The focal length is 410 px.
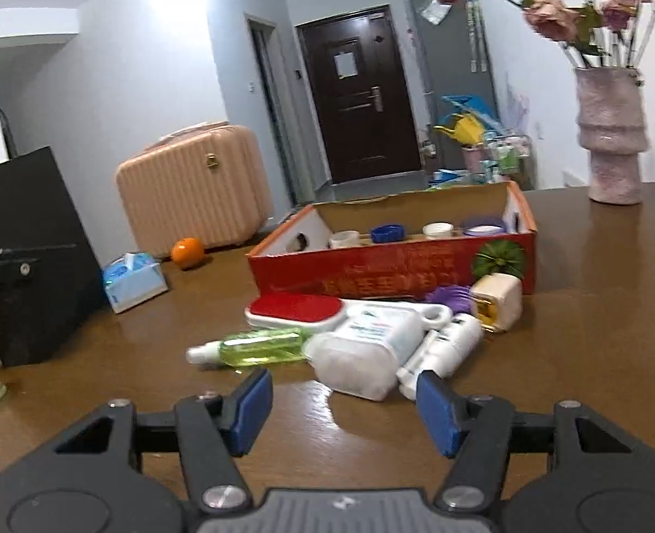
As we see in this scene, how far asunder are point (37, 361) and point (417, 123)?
481.3 centimetres

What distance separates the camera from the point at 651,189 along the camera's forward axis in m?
0.607

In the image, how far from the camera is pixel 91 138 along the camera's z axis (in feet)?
10.385

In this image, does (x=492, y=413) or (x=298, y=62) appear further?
(x=298, y=62)

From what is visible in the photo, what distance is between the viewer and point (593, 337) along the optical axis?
0.302 meters

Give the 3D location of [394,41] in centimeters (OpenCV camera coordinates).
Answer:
(77.1, -272.3, 431.8)

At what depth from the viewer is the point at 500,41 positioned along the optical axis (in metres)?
2.176

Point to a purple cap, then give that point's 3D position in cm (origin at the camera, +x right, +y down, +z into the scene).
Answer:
[449, 295], at (12.3, 2.9, 40.0)

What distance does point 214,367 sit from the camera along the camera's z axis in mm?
411

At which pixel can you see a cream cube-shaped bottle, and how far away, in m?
[498,301], 0.336 m

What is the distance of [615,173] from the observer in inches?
21.78

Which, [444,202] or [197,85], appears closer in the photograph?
[444,202]

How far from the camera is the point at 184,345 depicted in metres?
0.472

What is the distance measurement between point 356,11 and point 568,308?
16.374 ft

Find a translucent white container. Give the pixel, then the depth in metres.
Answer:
[367,353], 0.306 metres

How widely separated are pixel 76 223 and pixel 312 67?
15.318 feet

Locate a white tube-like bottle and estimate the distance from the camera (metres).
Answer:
(446, 344), 0.311 metres

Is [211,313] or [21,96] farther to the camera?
[21,96]

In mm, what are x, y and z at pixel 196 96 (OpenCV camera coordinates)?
(-1025, -1317, 2839)

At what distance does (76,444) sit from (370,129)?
5.097 meters

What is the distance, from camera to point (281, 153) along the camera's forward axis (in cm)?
400.7
